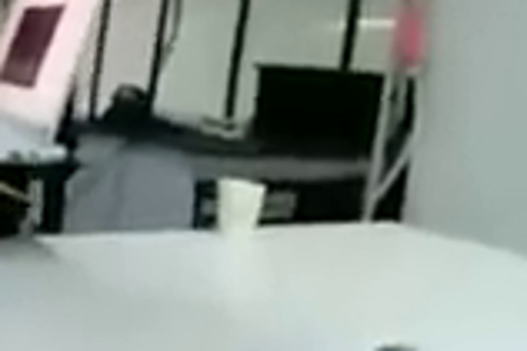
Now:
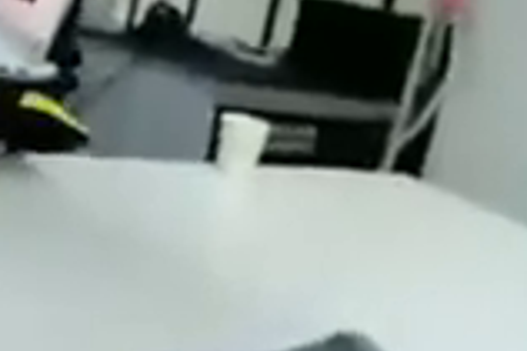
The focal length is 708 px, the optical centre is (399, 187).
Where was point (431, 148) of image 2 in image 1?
[407, 198]
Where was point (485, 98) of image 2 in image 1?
[452, 143]
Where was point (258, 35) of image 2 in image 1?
[221, 108]
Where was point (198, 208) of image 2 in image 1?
[208, 269]
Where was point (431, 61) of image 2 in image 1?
[397, 114]
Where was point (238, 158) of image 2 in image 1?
[238, 222]
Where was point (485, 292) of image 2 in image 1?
[492, 313]
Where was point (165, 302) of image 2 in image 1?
[204, 350]
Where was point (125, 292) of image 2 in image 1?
[165, 345]
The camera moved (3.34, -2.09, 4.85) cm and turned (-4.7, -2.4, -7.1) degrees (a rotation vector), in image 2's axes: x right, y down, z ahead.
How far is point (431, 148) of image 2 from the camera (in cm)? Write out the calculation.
Same point in image 1: (407, 198)
Lens distortion: small
With the camera's turn undone = (407, 198) rotated by (4.7, 2.4, 7.1) degrees = (439, 143)
Disparity in x = 439 - 431 = 8 px, too small to triangulate
Estimated depth ≈ 310.9 cm
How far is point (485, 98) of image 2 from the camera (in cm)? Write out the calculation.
Same point in image 1: (452, 143)
Lens distortion: small
With the camera's turn undone = (452, 143) rotated by (4.7, 2.4, 7.1) degrees = (491, 93)
Disparity in x = 491 - 485 = 6 px, too small to triangulate
Estimated depth ≈ 294.8 cm
